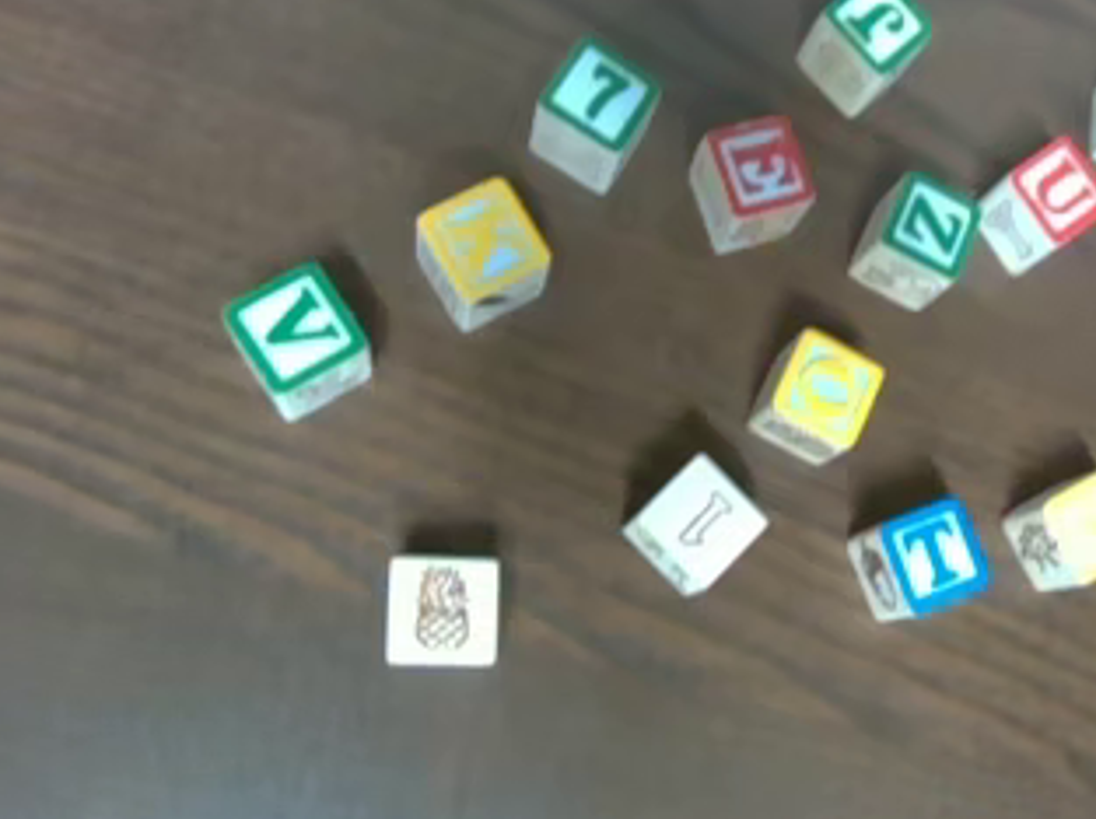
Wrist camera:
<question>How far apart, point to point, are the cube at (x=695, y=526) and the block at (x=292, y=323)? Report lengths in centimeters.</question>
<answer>12.9</answer>
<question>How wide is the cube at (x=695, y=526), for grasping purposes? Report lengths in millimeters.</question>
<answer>34</answer>
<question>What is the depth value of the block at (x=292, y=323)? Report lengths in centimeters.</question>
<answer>32.2</answer>
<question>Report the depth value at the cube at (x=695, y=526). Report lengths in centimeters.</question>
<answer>34.4</answer>
